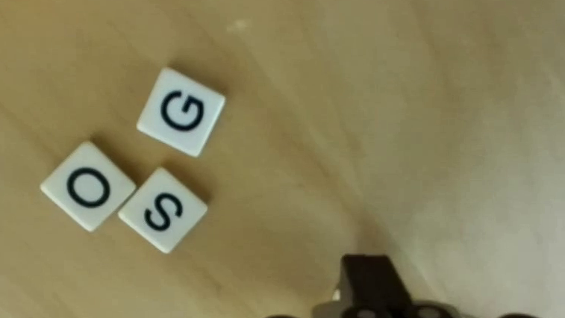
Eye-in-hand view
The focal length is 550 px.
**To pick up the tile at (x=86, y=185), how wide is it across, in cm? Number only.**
1.9

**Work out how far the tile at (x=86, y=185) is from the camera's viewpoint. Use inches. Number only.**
5.9

